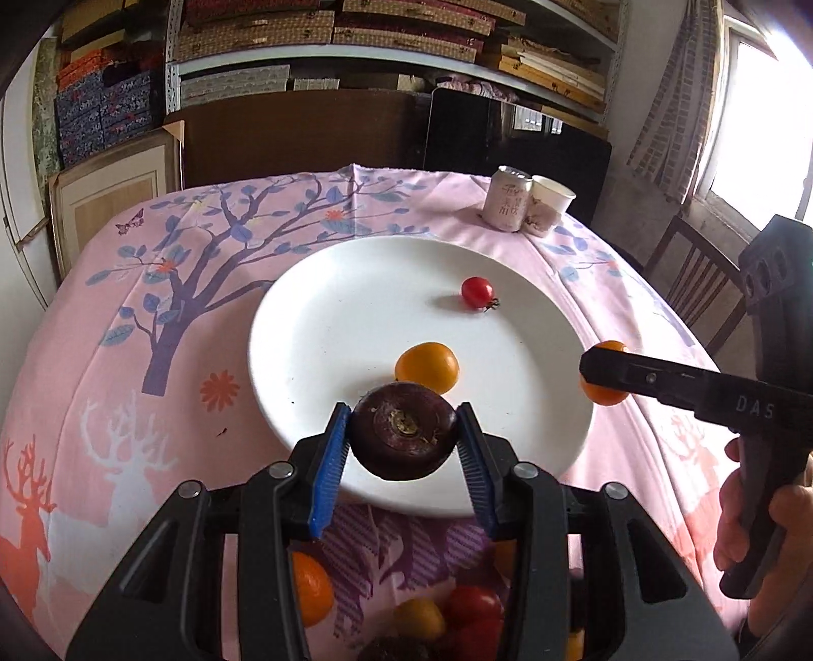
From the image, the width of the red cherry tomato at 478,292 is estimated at 2.9 centimeters.
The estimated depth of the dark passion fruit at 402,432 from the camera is 11.0 centimeters.
